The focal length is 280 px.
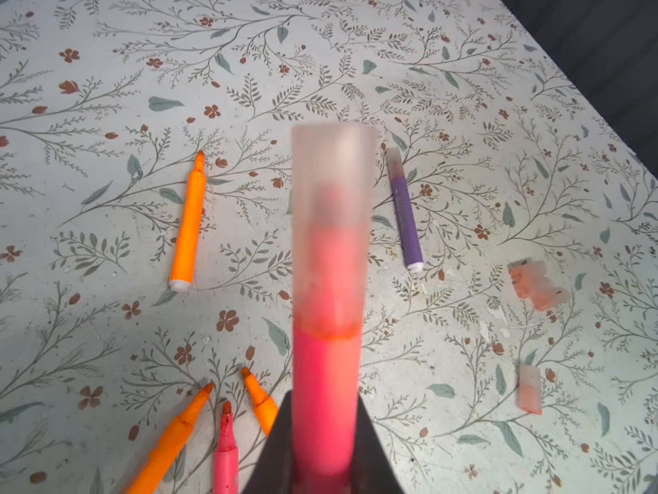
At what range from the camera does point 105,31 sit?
0.285 meters

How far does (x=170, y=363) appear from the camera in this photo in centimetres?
19.3

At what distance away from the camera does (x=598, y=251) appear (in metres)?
0.352

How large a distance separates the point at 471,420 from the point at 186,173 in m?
0.318

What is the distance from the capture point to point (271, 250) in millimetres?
244

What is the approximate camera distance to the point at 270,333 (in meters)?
0.218

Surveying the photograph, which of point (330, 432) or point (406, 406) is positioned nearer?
point (330, 432)

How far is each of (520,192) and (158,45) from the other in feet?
1.485

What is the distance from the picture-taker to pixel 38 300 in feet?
0.611

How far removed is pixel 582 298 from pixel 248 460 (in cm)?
36.9

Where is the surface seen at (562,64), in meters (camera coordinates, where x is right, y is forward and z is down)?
(0.452, 0.553, -0.331)

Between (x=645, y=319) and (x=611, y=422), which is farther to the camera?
(x=645, y=319)

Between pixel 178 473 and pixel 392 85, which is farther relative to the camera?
pixel 392 85

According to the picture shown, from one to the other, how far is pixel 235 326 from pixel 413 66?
39.9cm

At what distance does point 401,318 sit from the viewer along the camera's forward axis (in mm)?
252

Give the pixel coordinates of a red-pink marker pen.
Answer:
[324, 385]

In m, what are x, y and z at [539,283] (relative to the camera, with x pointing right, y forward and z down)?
(0.213, 0.288, 0.034)

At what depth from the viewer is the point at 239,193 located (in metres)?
0.256
